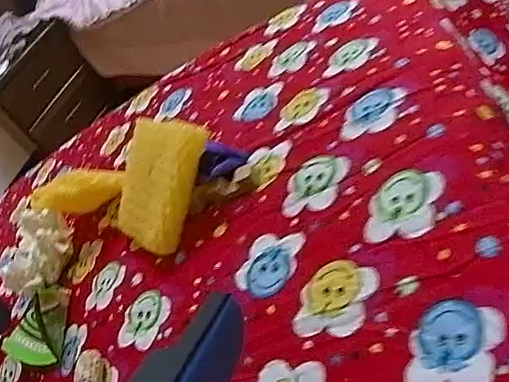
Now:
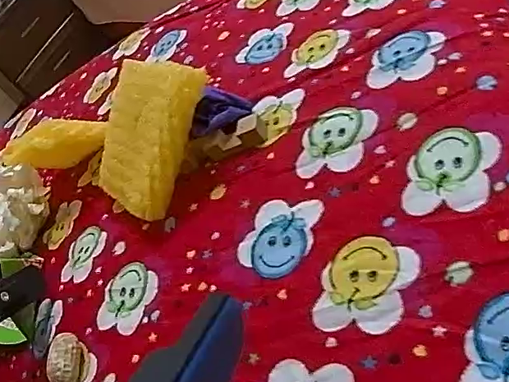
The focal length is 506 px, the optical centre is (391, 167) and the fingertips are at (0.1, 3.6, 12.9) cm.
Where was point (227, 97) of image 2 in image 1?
[226, 150]
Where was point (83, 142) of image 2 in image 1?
[103, 189]
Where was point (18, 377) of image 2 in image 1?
out of view
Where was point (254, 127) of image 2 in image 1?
[249, 175]
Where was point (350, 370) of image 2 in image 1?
[322, 366]
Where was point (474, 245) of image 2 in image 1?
[419, 263]
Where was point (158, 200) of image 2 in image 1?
[170, 237]
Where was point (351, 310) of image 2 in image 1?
[323, 319]
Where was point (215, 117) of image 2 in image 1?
[216, 167]
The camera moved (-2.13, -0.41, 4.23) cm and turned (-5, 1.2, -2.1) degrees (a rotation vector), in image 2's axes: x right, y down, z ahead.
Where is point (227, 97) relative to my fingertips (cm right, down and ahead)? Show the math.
Same point in image 1: (226, 150)
Lens distortion: small
Corrected for the turn = (226, 150) rotated by (5, -1.2, 2.1) degrees = (214, 99)
Shift in x = 214 - 227 = -13 px
Pixels from centre = 214 - 391 = -177 px
Depth = (focal length * move right - pixels from centre * move ahead) / shift = (506 * (-2.13) - (-177) * 4.23) / (-13) = (-1077.78 - (-748.71)) / (-13) = -329.07 / (-13) = 25.3 cm
Right of the camera: about -8.6 cm
Down from the camera: about -3.7 cm
From the fingertips = (right, down, depth) - fingertips = (-8.6, -3.7, 25.3) - (0.1, 3.6, 12.9) = (-8.7, -7.3, 12.4) cm
Between the fingers? no
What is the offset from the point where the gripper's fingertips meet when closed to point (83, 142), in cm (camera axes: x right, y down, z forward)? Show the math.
Same point in image 1: (103, 189)
Lens distortion: too large to triangulate
Estimated depth: about 26.9 cm
Right of the camera: about -19.0 cm
Down from the camera: about -1.6 cm
From the fingertips = (right, down, depth) - fingertips = (-19.0, -1.6, 26.9) - (0.1, 3.6, 12.9) = (-19.1, -5.2, 14.0) cm
Between the fingers? no
